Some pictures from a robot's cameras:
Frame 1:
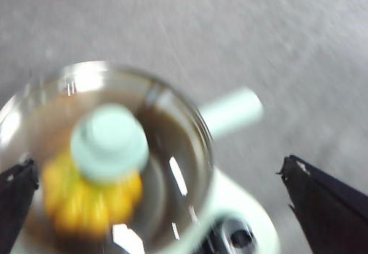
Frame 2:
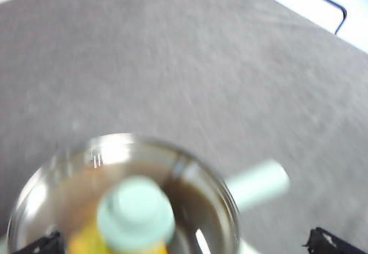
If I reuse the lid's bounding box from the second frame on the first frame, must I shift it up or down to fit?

up

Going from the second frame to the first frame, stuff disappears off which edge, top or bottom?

top

